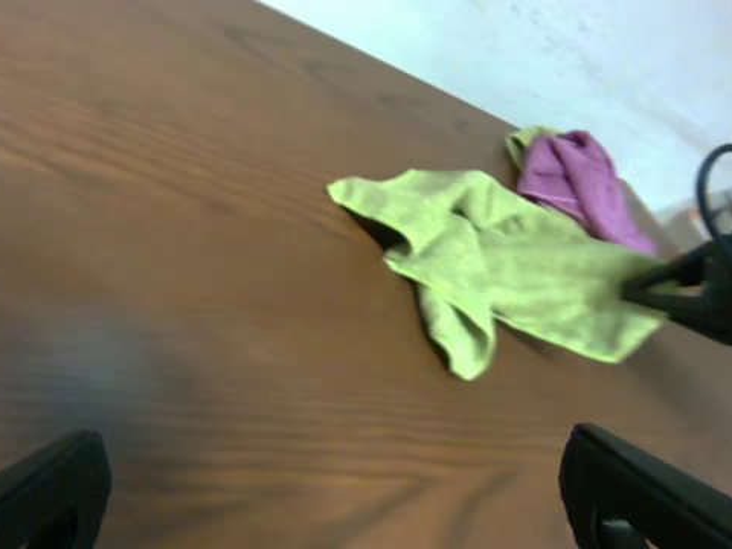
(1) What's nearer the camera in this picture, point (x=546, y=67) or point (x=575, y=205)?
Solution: point (x=575, y=205)
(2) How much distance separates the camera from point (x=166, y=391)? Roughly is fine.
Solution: 231mm
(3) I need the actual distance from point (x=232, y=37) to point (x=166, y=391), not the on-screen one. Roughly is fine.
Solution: 373mm
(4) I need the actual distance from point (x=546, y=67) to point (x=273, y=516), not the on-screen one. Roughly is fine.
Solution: 784mm
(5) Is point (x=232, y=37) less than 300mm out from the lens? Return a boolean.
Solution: false
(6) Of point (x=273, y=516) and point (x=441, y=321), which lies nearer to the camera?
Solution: point (x=273, y=516)
